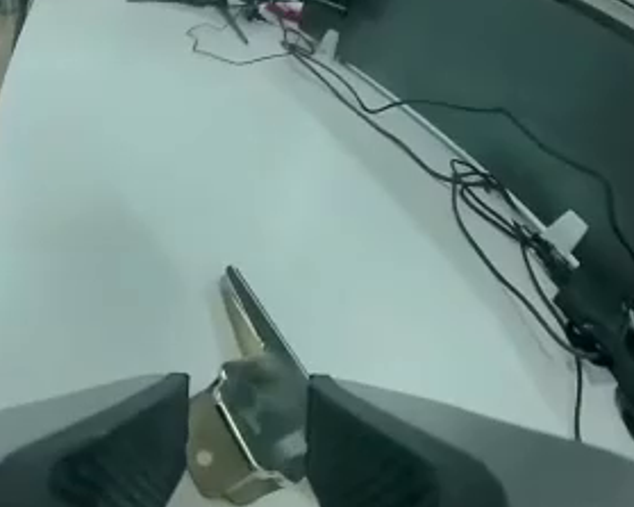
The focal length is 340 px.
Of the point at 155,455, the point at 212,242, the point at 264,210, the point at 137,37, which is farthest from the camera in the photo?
the point at 137,37

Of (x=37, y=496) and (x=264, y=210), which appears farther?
(x=264, y=210)

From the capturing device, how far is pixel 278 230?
10.42 inches

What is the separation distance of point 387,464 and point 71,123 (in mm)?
346

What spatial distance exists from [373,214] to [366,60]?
414 mm

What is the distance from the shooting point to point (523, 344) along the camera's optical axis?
0.934 ft

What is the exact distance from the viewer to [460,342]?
10.23 inches

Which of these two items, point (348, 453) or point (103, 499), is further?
point (348, 453)

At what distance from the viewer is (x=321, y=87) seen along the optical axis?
507 millimetres

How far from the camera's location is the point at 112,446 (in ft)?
0.215

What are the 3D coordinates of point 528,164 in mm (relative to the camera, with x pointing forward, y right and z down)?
(422, 283, -109)

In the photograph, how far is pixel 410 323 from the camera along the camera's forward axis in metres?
0.253

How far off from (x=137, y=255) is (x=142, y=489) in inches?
6.11

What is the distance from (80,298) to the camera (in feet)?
0.551

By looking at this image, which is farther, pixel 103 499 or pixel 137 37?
pixel 137 37

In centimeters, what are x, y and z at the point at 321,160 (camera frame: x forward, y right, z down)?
(35.6, 0.6, -9.8)

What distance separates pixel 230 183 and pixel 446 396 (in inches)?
9.08

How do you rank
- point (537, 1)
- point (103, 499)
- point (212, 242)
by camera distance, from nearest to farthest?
point (103, 499), point (212, 242), point (537, 1)

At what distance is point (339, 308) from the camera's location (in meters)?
0.238

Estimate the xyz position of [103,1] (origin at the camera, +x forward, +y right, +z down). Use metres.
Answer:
(0.513, -0.435, -0.532)

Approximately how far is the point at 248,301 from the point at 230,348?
0.098ft

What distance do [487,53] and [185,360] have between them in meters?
0.515

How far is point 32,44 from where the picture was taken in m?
0.322
